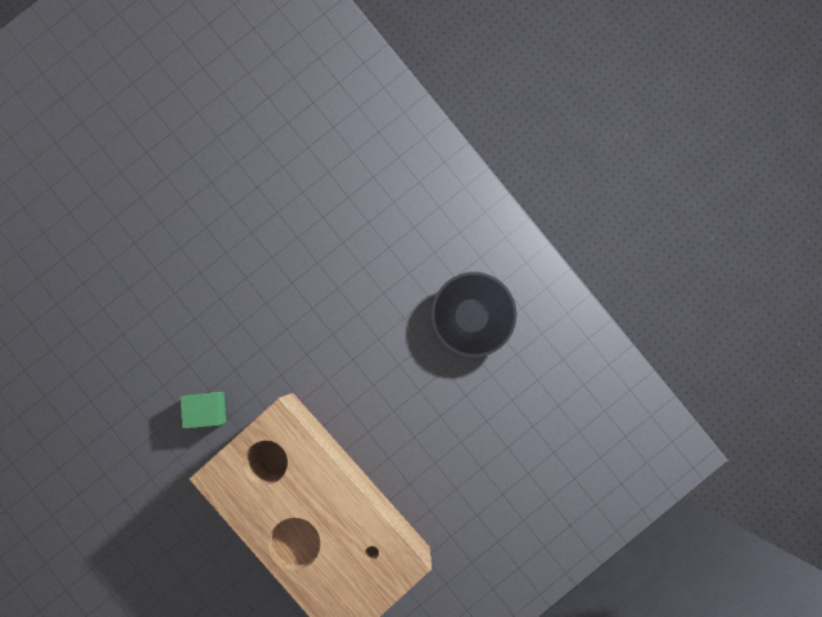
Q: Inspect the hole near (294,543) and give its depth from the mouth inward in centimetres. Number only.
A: 1.9
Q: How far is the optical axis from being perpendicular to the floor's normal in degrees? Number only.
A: 87
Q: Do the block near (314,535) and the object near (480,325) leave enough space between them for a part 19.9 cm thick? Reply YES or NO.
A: NO
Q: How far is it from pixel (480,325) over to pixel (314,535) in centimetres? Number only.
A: 25.0
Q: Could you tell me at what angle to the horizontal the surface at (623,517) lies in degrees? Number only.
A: 0
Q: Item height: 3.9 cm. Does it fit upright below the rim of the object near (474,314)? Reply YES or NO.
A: NO
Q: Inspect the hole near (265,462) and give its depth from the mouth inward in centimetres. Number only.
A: 6.0
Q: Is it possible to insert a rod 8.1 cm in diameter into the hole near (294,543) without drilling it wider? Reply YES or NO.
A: NO
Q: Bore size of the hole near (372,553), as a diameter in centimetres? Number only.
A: 1.2
